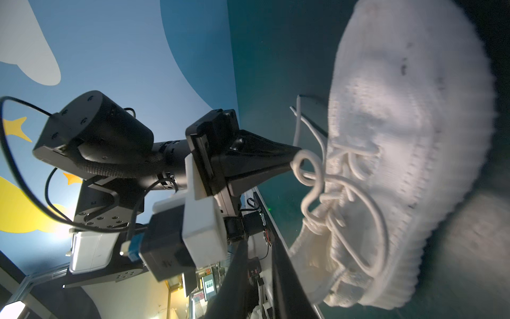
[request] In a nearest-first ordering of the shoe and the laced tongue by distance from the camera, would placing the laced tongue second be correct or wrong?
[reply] correct
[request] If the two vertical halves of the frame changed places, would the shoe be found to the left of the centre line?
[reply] yes
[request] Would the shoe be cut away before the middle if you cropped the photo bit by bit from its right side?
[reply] yes
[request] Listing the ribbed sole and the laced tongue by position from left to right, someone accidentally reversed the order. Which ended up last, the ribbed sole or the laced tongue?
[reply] the laced tongue
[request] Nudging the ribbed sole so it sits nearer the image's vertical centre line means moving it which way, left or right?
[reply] left
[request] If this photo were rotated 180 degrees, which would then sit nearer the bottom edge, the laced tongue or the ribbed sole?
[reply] the ribbed sole
